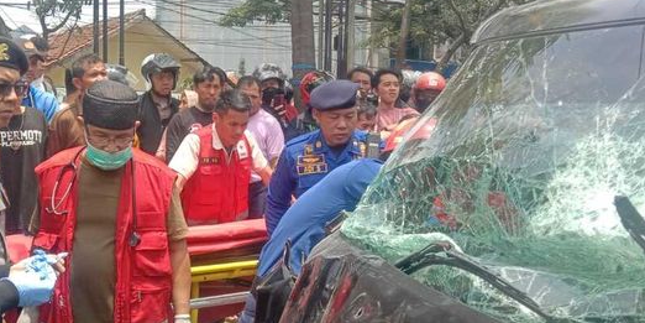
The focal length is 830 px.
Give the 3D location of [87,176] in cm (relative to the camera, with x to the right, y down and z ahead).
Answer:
(-86, 5, 299)

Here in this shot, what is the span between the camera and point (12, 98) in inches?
118

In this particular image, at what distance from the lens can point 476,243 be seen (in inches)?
80.6

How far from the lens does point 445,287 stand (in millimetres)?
1864

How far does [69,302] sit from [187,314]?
444mm

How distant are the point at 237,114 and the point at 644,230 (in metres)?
3.41

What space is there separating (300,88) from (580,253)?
611 centimetres

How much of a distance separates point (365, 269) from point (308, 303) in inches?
10.0

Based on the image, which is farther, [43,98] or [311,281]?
[43,98]

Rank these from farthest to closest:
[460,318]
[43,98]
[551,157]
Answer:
[43,98] > [551,157] > [460,318]

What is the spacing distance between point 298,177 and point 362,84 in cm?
350

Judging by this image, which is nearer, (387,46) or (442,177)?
(442,177)

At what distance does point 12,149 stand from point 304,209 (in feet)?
7.68

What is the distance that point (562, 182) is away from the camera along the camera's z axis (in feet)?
6.41

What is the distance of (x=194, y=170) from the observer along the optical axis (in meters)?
4.85

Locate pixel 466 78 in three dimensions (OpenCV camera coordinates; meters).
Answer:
(0.44, -0.26, 2.61)

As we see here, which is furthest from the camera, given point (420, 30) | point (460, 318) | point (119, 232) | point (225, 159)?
point (420, 30)

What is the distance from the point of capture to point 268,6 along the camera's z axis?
1182 inches

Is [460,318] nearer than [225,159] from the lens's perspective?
Yes

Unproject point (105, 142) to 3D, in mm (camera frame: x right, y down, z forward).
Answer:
(-777, -67, 2917)

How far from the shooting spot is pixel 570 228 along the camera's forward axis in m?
1.85

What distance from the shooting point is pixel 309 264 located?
2308mm

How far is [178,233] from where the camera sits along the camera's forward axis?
312cm
